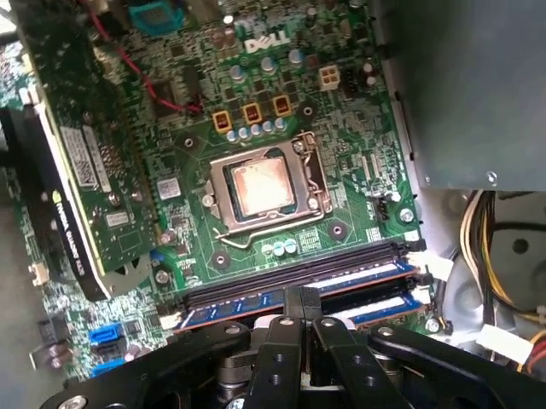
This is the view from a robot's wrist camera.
which nearer the CPU socket at (260, 187) vs point (129, 240) ... Point (129, 240).
point (449, 392) depth estimate ... 9 cm.
point (362, 195) depth estimate ... 21 cm.
point (396, 104) distance from lens ... 21 cm.
3D distance between point (129, 240) and point (220, 210) ... 6 cm.
depth to point (489, 155) ... 14 cm.
